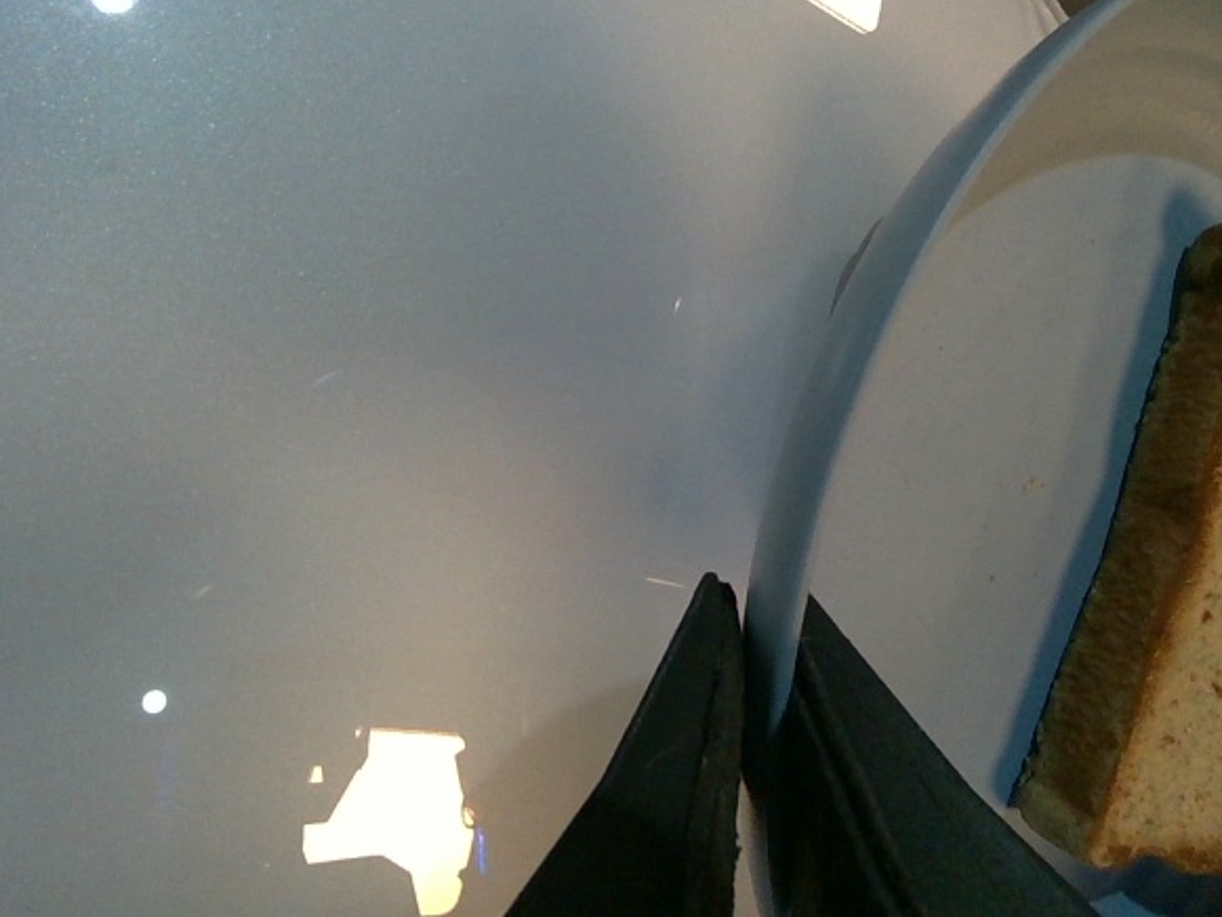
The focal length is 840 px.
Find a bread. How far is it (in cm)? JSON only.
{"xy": [1189, 747], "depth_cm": 13.8}
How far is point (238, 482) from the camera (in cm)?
31.7
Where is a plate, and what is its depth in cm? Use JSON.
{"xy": [947, 484], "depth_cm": 12.3}
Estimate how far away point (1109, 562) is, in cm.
14.3
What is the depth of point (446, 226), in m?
0.367
